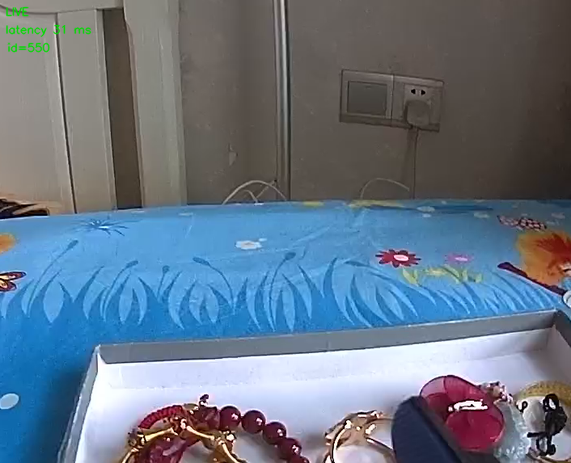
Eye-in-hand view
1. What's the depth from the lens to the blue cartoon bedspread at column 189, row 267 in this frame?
38.4 cm
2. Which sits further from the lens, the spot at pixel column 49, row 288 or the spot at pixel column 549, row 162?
the spot at pixel column 549, row 162
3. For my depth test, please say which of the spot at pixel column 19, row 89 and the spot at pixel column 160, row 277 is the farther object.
the spot at pixel column 19, row 89
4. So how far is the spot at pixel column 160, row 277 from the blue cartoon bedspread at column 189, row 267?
2.7 cm
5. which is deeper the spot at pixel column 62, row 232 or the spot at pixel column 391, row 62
the spot at pixel column 391, row 62
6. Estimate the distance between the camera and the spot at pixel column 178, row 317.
32.3 cm
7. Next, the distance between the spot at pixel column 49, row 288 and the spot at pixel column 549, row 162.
84.9 cm
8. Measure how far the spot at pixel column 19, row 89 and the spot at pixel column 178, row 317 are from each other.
65.0 cm
